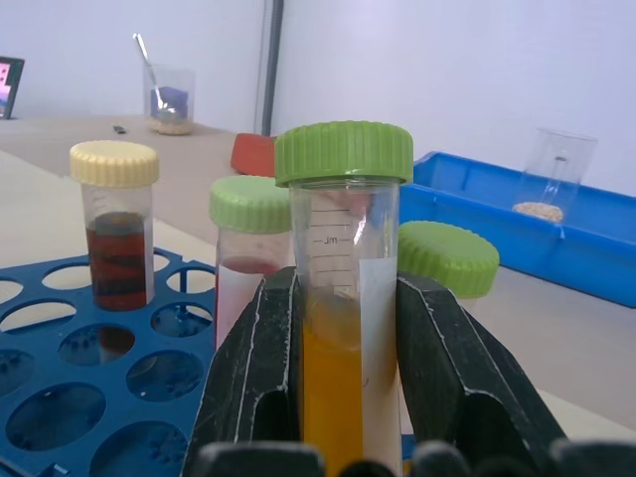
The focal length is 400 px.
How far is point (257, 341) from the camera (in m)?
0.065
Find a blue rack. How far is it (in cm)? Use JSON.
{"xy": [586, 253], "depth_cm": 34.0}
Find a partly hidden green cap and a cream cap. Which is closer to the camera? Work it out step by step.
Partly hidden green cap: pixel (339, 148), depth ≈ 7.7 cm
Cream cap: pixel (120, 164), depth ≈ 15.7 cm
Compare the depths: 7.7 < 15.7
Answer: partly hidden green cap
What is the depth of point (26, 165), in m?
0.454
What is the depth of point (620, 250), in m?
0.325
